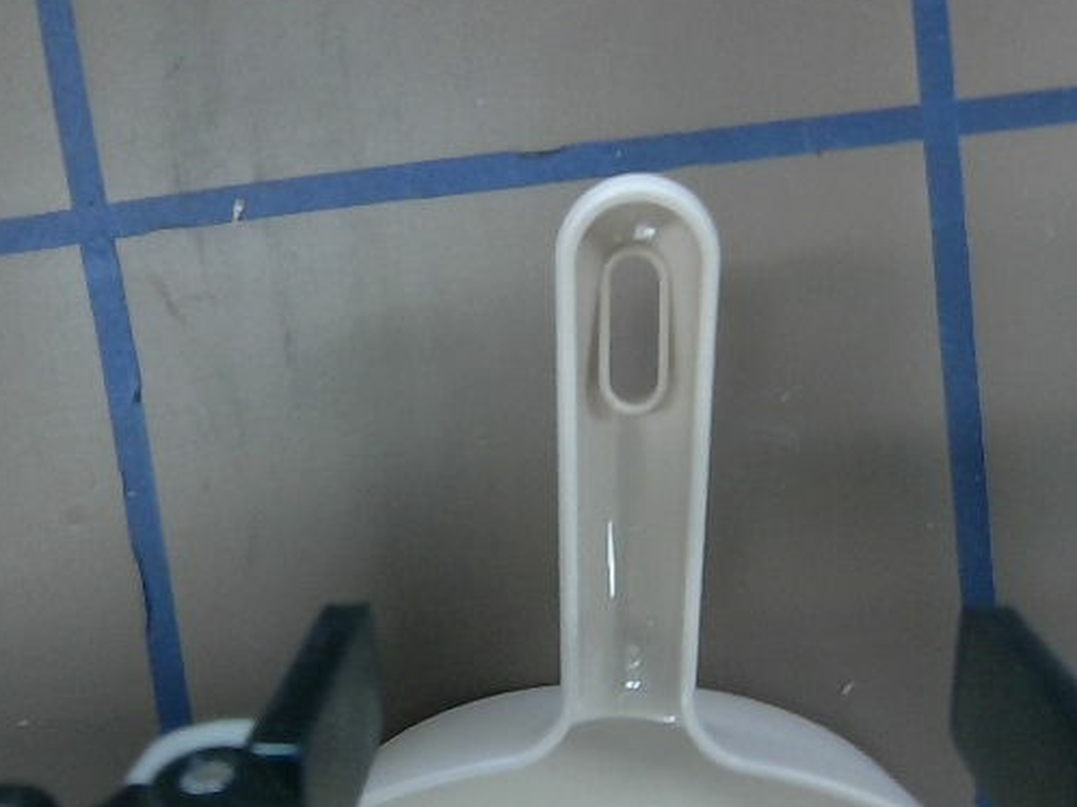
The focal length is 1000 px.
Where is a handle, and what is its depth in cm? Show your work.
Location: (608, 498)
Edges: (637, 176), (637, 717)
Span in pixels = 717 - 176 = 541 px
Real span ~ 15.1 cm
Distance = focal length * real span / span in pixels = 1000 * 15.1 / 541 = 27.9 cm
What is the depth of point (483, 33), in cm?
27.6
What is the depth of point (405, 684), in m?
0.29
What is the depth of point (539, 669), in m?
0.28
